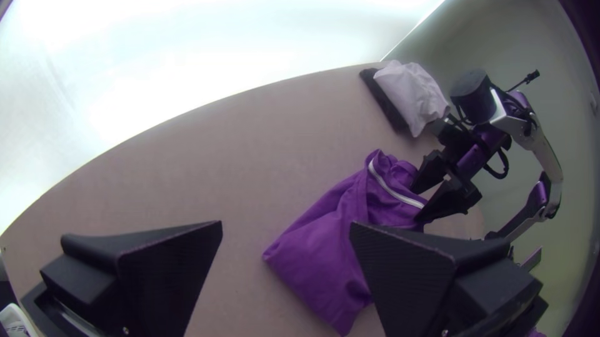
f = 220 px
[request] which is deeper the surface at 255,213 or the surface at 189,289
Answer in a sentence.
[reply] It would be the surface at 255,213.
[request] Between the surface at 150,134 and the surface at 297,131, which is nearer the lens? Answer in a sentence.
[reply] The nearer one is the surface at 150,134.
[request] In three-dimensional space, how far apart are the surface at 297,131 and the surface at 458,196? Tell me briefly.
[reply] Around 26.6 cm, point to point.
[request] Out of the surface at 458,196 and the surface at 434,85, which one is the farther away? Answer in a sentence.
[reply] The surface at 434,85 is farther.
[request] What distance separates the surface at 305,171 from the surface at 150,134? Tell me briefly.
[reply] Roughly 24.3 cm in a straight line.
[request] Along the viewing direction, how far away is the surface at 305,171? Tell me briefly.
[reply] About 33.5 cm.
